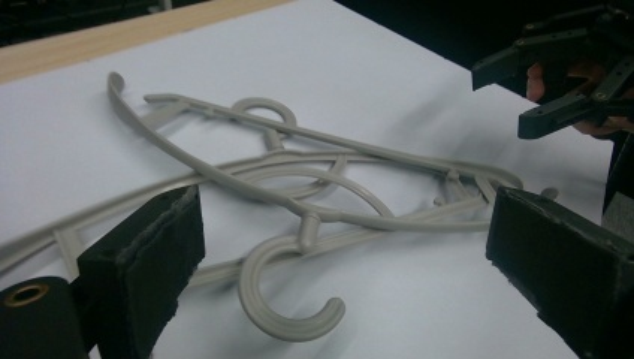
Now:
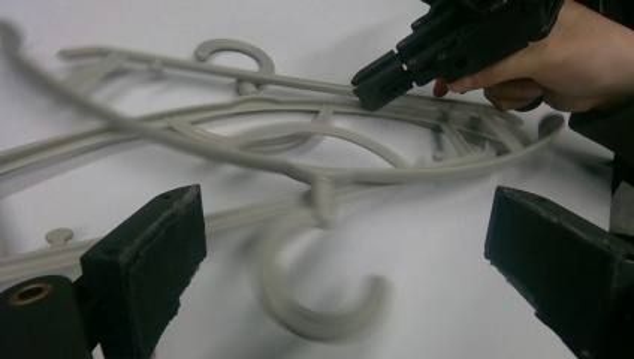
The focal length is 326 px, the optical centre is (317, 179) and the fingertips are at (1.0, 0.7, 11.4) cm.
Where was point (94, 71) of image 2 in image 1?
[164, 112]
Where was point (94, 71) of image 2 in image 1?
[164, 112]
